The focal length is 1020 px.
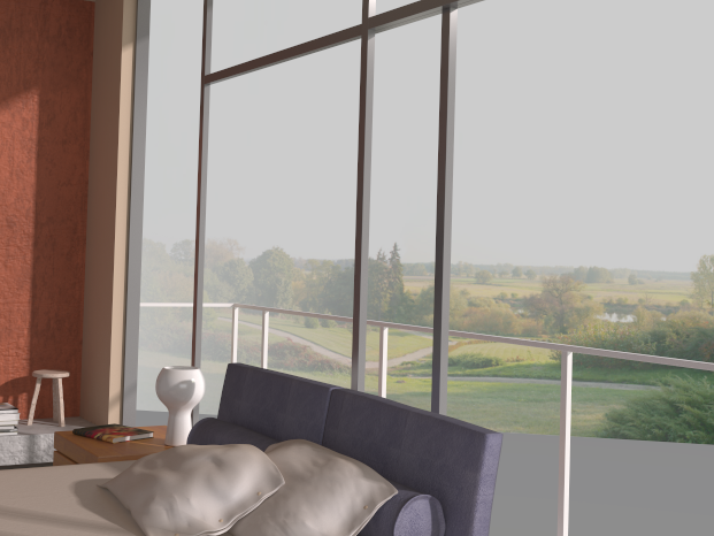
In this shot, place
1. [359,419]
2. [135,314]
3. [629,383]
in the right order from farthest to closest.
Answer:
[629,383] → [135,314] → [359,419]

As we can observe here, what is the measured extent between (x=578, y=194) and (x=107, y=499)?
20278 mm

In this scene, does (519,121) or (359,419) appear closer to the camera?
(359,419)

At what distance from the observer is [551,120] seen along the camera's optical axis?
22.8 meters

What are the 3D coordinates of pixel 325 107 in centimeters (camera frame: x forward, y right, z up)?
(2337, -72, 370)

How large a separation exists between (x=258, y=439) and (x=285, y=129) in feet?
66.1

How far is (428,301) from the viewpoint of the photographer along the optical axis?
76.0 ft

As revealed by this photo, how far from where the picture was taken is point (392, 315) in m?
23.2

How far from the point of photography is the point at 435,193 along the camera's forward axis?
23107 mm

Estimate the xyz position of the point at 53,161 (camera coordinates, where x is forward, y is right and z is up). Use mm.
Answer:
(6790, -2062, 721)

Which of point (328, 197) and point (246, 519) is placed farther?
point (328, 197)

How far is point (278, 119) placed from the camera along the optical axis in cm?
2349

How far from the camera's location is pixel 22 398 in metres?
6.73

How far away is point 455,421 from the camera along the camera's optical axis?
3090 millimetres

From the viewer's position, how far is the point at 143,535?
10.0 ft

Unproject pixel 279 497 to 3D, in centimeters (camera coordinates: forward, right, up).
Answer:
(309, -23, -69)

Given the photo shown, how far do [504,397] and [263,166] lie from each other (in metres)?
7.53

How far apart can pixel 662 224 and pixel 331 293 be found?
24.3 ft

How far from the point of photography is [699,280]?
22504 millimetres

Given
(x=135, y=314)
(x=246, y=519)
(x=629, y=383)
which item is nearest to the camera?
(x=246, y=519)

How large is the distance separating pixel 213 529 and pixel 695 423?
831 inches

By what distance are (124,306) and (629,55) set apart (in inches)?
726

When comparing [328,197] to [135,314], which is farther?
[328,197]
